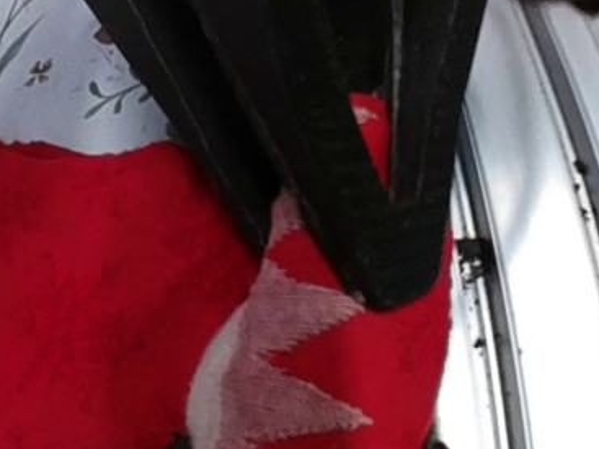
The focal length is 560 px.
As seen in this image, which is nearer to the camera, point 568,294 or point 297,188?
point 297,188

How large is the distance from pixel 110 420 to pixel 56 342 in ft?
0.070

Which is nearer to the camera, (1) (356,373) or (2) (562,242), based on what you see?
(1) (356,373)

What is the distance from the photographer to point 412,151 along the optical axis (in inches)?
3.38

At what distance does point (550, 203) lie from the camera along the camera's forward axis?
115mm

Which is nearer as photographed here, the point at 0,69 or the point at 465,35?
the point at 465,35

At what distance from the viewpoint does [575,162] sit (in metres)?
0.118

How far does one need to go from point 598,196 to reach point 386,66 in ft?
0.199

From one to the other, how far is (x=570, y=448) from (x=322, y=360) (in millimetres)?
58

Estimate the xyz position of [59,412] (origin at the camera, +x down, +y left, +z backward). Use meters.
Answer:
(0.040, 0.050, -0.106)

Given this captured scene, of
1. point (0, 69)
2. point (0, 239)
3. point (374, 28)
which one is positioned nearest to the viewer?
point (374, 28)

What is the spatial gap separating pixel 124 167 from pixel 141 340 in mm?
38

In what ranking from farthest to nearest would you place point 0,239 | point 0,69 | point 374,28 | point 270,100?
point 0,69
point 0,239
point 374,28
point 270,100

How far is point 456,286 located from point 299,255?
0.044 meters

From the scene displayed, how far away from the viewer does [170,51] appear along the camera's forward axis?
0.089m

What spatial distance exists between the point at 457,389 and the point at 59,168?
0.101 metres

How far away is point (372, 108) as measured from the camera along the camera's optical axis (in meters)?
0.090

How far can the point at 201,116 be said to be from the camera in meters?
0.092

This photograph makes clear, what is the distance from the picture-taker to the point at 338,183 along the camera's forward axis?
0.255 ft

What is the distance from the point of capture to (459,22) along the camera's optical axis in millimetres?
88

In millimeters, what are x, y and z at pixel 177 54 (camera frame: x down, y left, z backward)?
(-28, 21, -89)

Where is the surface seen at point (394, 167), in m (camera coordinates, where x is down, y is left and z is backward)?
(-0.009, -0.015, -0.086)

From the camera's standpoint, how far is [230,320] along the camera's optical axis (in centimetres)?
9.8
